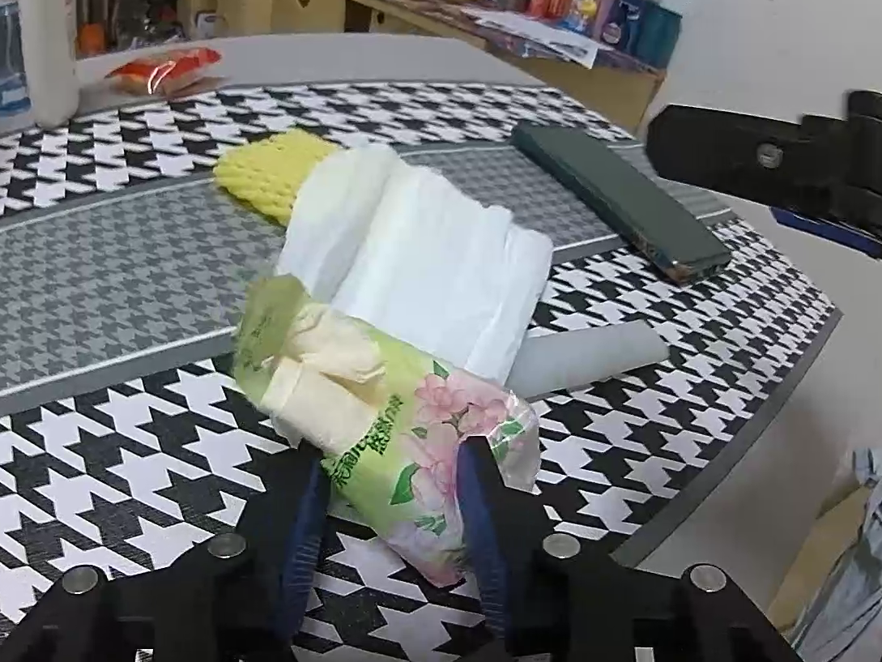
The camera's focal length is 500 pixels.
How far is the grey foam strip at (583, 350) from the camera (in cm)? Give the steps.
Actual size ≈ 2.1 cm
Opposite edges: (579, 330), (590, 386)
Size in pixels = sqrt((590 - 579)^2 + (386 - 330)^2) = 57 px
Distance = focal length * actual size / size in pixels = 500 * 2.1 / 57 = 18.4 cm
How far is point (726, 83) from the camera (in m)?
0.791
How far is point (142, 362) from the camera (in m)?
0.150
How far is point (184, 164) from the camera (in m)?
0.241
